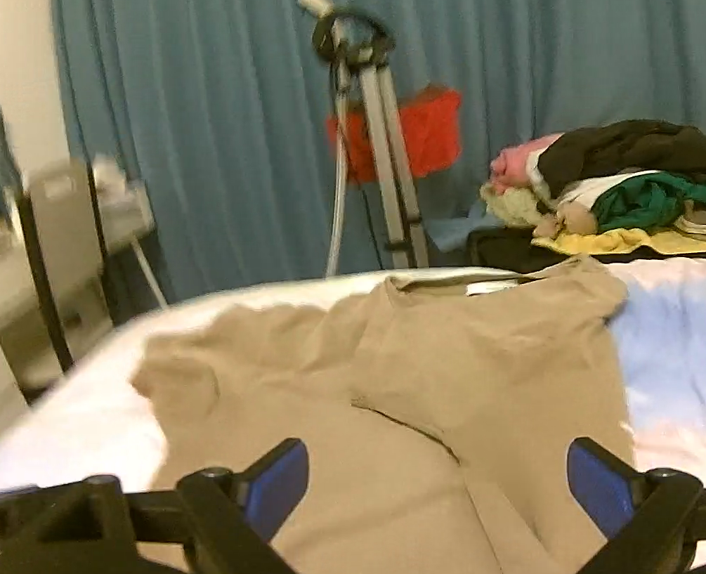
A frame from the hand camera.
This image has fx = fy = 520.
| tan shirt visible | YES |
